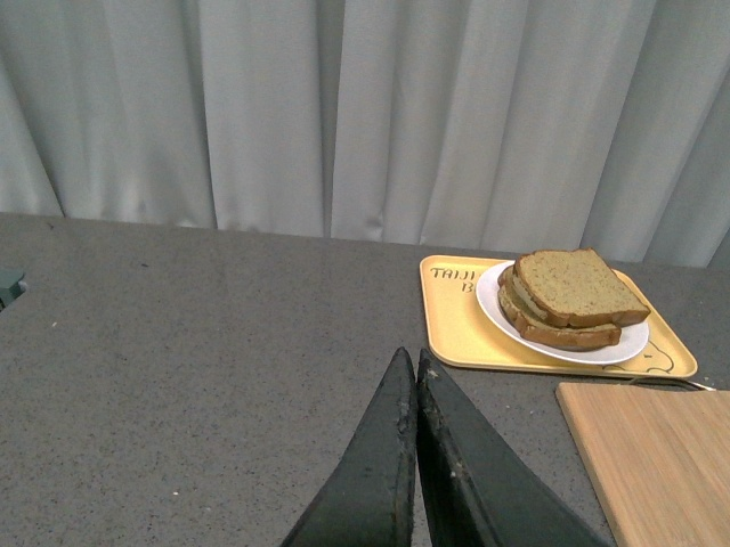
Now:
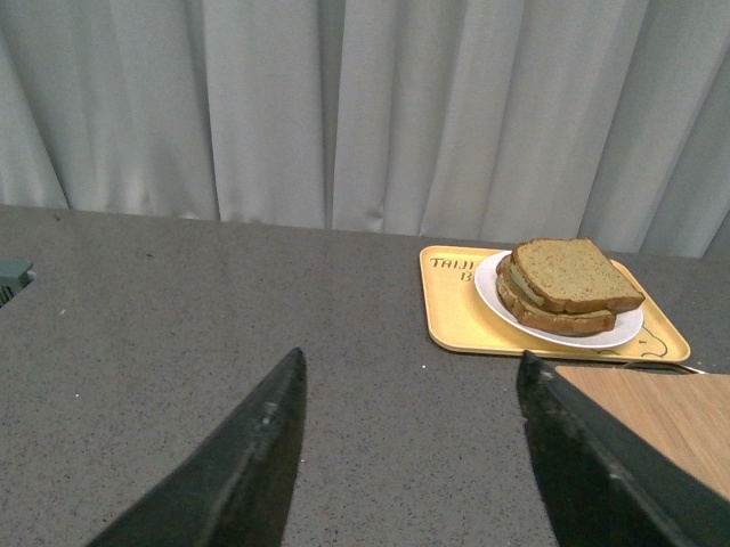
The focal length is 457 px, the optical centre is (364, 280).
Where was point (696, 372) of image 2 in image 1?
[703, 388]
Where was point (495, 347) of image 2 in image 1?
[497, 362]
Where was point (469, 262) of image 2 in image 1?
[470, 272]
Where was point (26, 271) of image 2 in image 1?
[18, 282]
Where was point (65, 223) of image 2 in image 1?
[59, 231]
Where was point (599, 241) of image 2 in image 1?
[602, 250]
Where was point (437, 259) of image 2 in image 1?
[437, 269]
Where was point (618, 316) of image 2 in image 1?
[623, 330]
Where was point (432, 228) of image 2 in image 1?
[433, 237]
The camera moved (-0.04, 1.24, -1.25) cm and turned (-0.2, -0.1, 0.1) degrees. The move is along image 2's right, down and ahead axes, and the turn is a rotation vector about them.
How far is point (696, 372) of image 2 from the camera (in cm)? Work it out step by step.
In image 1: (703, 388)
Lens distortion: small
With the camera's turn undone = (703, 388) rotated by (0.2, 0.1, -0.1) degrees = (704, 386)
Shift in y = 386 - 372 = 14 px
Pixels from centre = 386 - 280 = 106 px
Depth = (focal length * move down - pixels from centre * move ahead) / shift = (457 * 1.24 - 106 * (-1.25)) / 14 = (566.68 - (-132.5)) / 14 = 699.18 / 14 = 49.9 cm
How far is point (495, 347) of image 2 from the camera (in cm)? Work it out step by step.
In image 1: (497, 362)
Lens distortion: small
With the camera's turn undone = (497, 362) rotated by (0.2, 0.1, -0.1) degrees = (498, 360)
Shift in y = 360 - 347 = 13 px
Pixels from centre = 360 - 280 = 80 px
Depth = (focal length * move down - pixels from centre * move ahead) / shift = (457 * 1.24 - 80 * (-1.25)) / 13 = (566.68 - (-100)) / 13 = 666.68 / 13 = 51.3 cm
